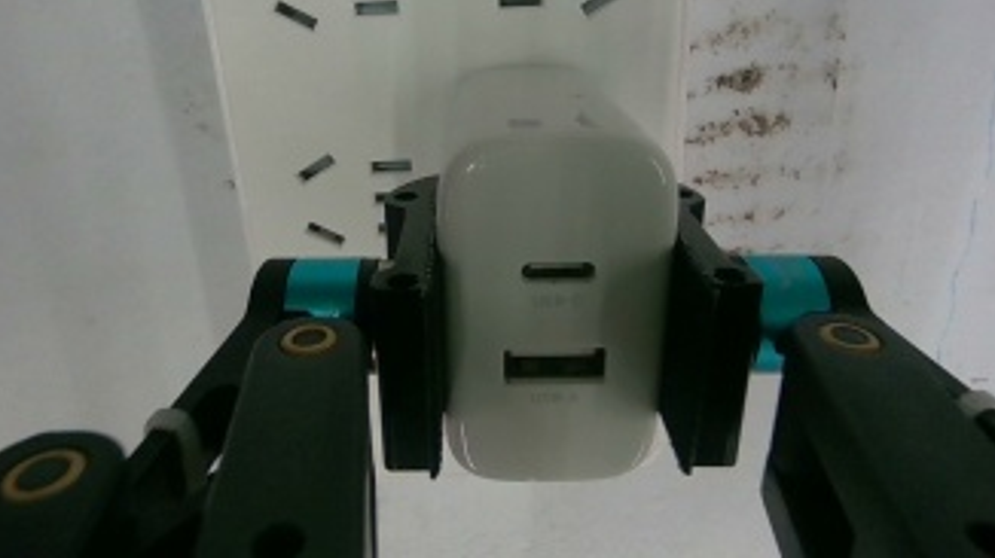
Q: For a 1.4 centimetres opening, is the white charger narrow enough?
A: no
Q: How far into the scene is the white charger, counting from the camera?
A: about 8.1 centimetres
